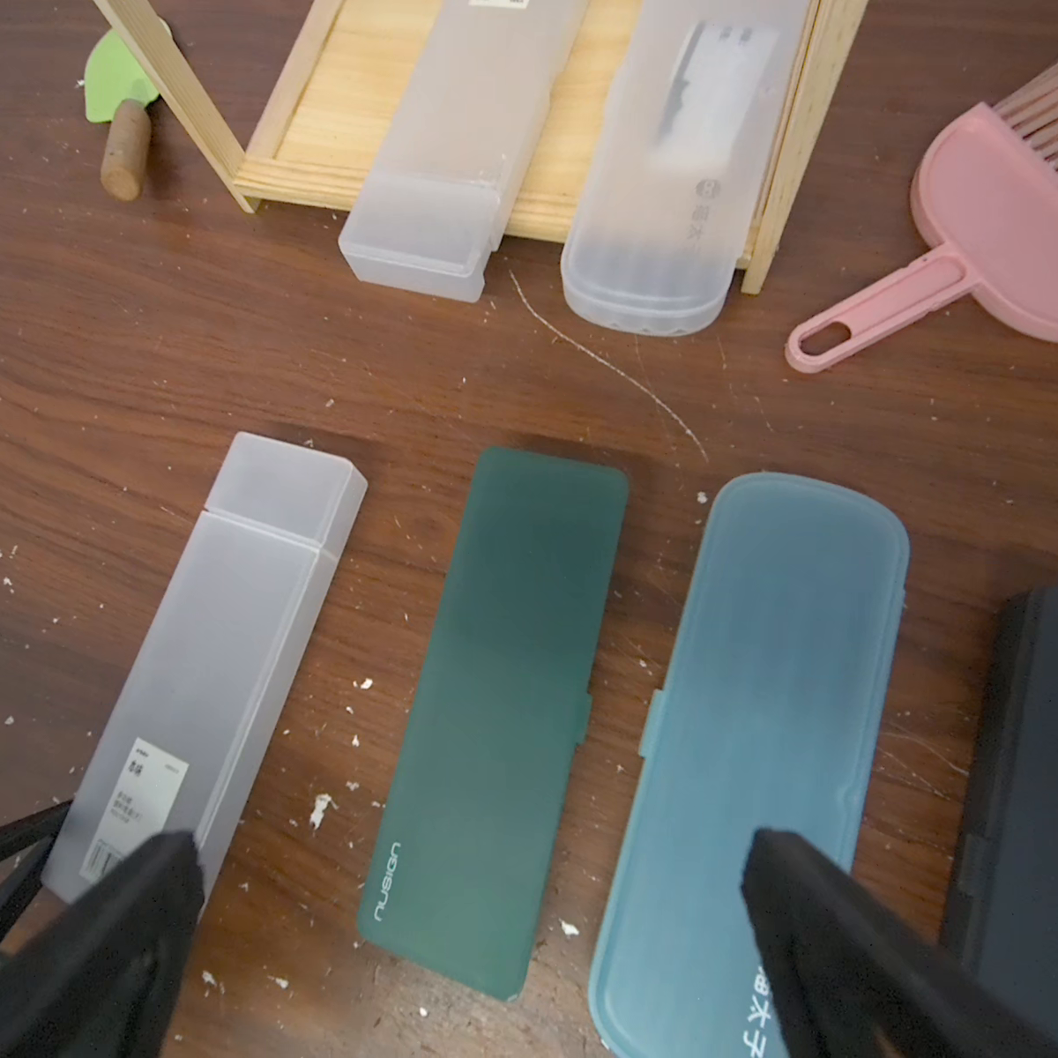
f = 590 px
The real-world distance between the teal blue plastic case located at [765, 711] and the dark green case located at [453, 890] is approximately fourteen centimetres.
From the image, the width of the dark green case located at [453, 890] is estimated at seven centimetres.
